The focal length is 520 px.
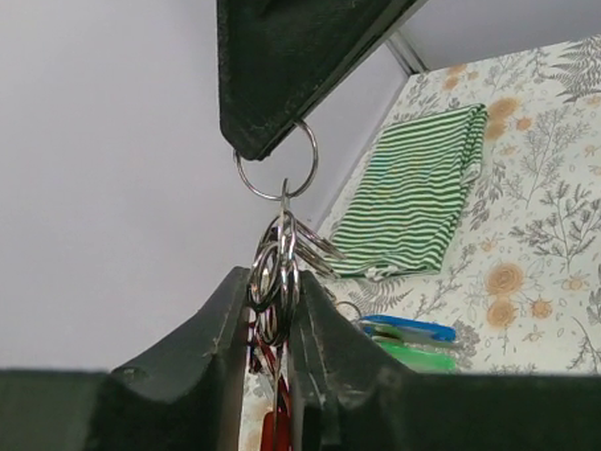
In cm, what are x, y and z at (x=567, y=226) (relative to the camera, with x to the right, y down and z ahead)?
(27.2, 0.1, 53.3)

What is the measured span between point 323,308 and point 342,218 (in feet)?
2.27

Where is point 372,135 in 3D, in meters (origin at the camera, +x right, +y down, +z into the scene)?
(0.127, -0.160, 0.919)

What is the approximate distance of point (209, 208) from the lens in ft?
2.43

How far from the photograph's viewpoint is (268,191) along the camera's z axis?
0.80 meters

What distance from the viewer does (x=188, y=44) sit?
2.306 ft

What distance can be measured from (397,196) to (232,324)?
643 millimetres

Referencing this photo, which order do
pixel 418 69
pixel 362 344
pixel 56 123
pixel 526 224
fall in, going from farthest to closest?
pixel 418 69, pixel 56 123, pixel 526 224, pixel 362 344

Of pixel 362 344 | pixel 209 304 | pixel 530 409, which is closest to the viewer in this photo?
pixel 530 409

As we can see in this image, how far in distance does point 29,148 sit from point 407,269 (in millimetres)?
472

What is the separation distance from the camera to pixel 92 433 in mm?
32

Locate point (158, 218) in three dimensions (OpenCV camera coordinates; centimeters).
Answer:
(-19.4, -0.9, 69.4)

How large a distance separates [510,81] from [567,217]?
0.28 m

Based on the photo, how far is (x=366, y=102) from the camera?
0.91m

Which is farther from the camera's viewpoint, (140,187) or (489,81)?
(489,81)

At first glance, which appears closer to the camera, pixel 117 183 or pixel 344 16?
pixel 344 16

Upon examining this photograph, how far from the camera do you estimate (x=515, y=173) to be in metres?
0.62

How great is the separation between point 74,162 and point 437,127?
0.50 m

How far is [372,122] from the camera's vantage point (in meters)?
0.93

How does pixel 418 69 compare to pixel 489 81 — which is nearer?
pixel 489 81

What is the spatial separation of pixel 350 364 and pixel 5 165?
0.61 m

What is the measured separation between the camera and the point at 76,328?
637 mm

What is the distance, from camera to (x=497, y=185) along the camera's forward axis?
24.84 inches
